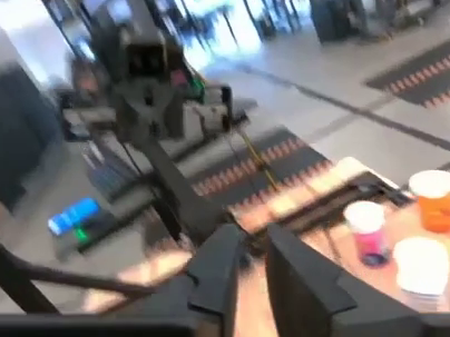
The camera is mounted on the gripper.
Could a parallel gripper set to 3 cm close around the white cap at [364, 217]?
No
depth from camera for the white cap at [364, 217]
Approximately 41.5 cm
